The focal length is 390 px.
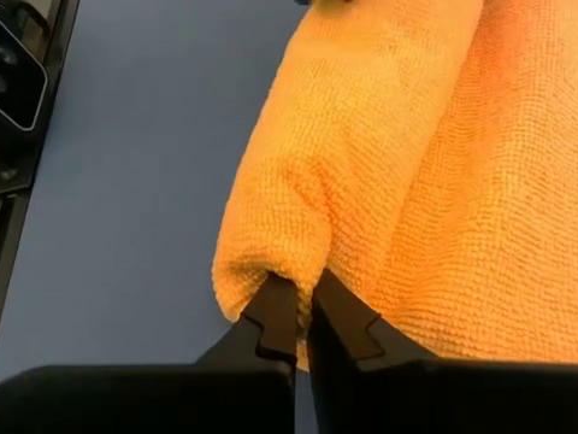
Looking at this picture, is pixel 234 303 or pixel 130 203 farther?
pixel 130 203

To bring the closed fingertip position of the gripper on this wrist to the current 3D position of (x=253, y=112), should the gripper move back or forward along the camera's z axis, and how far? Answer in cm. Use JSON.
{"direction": "forward", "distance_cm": 4.9}

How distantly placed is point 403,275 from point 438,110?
5.9 centimetres

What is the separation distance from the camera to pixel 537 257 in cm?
10.9

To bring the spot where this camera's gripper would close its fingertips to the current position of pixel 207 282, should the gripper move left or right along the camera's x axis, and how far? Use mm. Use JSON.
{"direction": "left", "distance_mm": 27}

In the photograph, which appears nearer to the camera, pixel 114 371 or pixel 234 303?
pixel 114 371

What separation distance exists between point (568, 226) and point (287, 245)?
0.263 ft

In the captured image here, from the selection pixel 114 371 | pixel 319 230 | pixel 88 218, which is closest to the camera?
pixel 114 371

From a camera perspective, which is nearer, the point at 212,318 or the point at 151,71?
the point at 212,318

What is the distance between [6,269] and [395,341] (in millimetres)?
140

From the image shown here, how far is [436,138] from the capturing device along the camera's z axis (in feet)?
0.449

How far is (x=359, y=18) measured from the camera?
13.5 cm

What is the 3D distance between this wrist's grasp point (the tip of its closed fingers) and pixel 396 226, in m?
0.036

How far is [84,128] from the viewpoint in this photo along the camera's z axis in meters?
0.169

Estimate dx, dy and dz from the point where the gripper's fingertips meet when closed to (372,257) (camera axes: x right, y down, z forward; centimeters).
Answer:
(2.2, -0.8, 0.2)

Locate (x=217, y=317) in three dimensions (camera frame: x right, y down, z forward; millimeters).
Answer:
(-22, 30, 116)

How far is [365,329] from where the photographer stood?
2.79 inches

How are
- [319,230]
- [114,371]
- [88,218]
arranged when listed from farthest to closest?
1. [88,218]
2. [319,230]
3. [114,371]

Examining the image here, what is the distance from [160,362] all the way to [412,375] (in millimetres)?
87

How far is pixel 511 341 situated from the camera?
101mm

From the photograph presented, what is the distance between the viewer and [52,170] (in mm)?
158

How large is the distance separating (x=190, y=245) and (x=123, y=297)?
27mm

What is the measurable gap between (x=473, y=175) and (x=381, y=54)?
0.048 metres

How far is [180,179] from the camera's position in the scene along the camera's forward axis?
0.146 meters

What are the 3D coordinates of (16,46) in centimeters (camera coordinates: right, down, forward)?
(-12.4, -7.8, 16.7)

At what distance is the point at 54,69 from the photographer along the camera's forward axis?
0.634ft

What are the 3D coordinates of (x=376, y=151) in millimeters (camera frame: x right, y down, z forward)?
(25, -19, 116)
